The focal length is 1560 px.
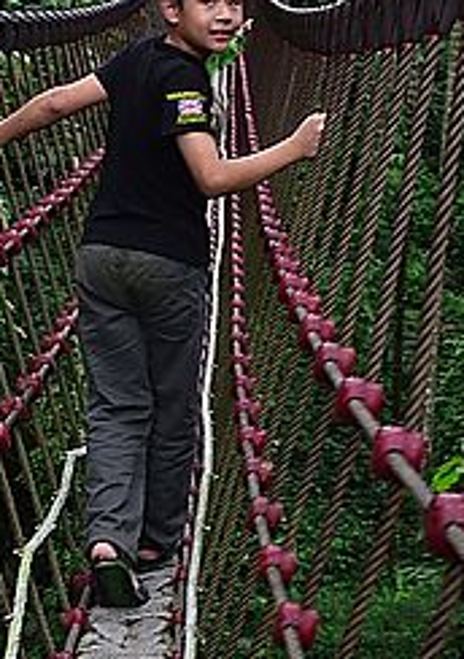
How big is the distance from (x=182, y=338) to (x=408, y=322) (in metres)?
7.04

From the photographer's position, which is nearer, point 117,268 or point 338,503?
point 338,503

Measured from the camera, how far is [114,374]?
2.44 metres

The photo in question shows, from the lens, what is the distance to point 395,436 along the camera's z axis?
1.18 metres

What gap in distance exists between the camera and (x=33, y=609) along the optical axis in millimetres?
2453

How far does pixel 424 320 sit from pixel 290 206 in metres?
2.67

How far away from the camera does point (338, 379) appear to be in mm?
1521

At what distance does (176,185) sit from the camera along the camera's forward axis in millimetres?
2375

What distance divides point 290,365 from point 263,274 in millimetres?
1151

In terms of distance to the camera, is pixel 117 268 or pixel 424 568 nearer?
pixel 117 268

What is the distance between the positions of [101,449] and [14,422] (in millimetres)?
223

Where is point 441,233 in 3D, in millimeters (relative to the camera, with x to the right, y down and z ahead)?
(168, -78, 1278)

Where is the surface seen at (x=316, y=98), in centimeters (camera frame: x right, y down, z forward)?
(18, -48, 326)

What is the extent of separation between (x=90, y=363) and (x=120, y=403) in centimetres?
9

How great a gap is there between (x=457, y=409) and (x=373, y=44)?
635 centimetres

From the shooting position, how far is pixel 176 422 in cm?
248

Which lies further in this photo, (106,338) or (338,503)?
(106,338)

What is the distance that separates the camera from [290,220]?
12.3ft

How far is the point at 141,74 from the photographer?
2322mm

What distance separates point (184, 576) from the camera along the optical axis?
242cm

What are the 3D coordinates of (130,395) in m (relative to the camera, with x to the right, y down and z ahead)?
(-0.16, 0.10, 2.44)

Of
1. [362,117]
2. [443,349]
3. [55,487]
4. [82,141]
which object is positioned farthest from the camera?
[443,349]

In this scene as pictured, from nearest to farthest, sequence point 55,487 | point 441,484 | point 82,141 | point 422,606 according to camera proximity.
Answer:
point 55,487, point 441,484, point 82,141, point 422,606
